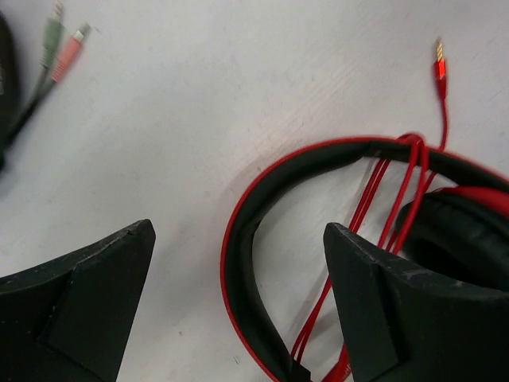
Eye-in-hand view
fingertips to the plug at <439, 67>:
176 mm
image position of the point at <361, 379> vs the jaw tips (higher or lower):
lower
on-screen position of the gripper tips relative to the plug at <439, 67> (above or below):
below
